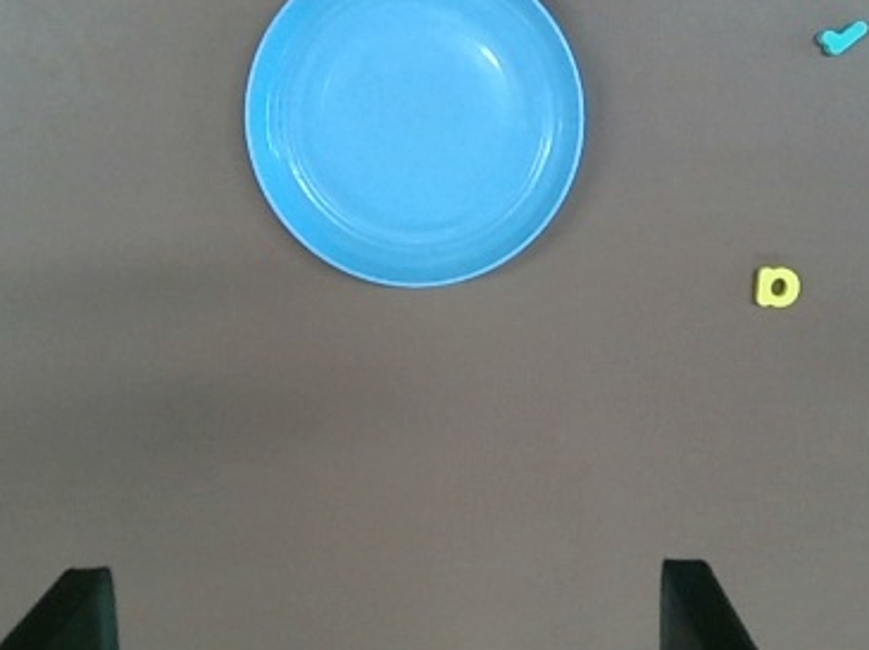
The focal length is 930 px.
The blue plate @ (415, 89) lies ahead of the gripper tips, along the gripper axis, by 40.0 cm.
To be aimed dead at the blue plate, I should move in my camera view up.
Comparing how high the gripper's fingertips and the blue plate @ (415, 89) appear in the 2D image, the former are lower.
